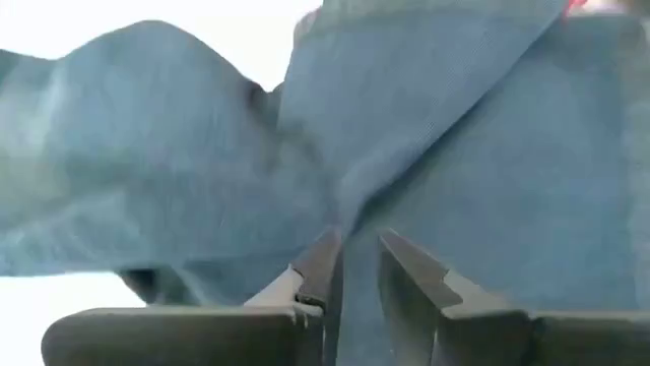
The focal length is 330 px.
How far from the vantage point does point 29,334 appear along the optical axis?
10.69 inches

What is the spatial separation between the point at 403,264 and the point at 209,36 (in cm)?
34.9

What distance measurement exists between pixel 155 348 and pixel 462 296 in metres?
0.052

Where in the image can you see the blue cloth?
(349, 207)

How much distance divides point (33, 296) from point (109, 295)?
0.235 ft

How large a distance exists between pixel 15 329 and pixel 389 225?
0.331 metres

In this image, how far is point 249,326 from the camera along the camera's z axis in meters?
0.034

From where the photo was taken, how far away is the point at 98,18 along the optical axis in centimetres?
36.9

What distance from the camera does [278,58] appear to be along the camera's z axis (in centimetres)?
32.5

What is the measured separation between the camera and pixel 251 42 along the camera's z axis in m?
0.335

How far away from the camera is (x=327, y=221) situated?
0.508 ft

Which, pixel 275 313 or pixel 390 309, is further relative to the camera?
pixel 390 309

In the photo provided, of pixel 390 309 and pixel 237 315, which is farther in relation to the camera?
pixel 390 309

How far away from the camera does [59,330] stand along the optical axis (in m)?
0.035

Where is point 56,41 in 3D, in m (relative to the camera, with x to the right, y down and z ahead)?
(-0.302, -0.161, 0.365)

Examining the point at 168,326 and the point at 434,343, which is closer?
the point at 168,326

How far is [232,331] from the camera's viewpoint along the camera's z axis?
0.112 ft

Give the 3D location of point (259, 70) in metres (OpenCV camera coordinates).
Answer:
(-0.065, -0.112, 0.324)
